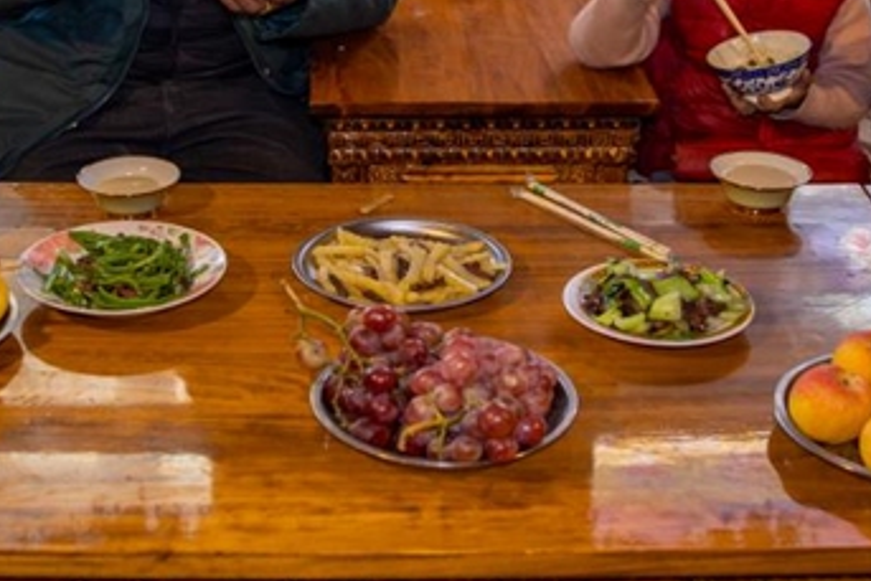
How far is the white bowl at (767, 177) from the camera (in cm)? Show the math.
Edge pixels: (710, 169), (812, 175)
Actual span ≈ 13.2 cm
Span in the image = √((812 - 710)² + (175 - 169)²) = 102 px
Focal length ≈ 1590 px
Depth = focal length × actual span / span in the image = 1590 × 13.2 / 102 = 205.8 cm
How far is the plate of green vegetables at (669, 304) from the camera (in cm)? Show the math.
Edge pixels: (560, 295), (753, 314)
Actual span ≈ 21.6 cm
Span in the image = √((753 - 560)² + (314 - 295)²) = 194 px
Depth = focal length × actual span / span in the image = 1590 × 21.6 / 194 = 177.0 cm
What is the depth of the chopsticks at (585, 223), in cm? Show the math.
Edge pixels: (518, 184), (676, 261)
Actual span ≈ 22.2 cm
Span in the image = √((676 - 518)² + (261 - 184)²) = 176 px
Depth = focal length × actual span / span in the image = 1590 × 22.2 / 176 = 200.6 cm
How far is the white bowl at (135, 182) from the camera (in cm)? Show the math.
Edge pixels: (76, 177), (180, 177)
Actual span ≈ 13.3 cm
Span in the image = 180 - 76 = 104 px
Depth = focal length × actual span / span in the image = 1590 × 13.3 / 104 = 203.3 cm
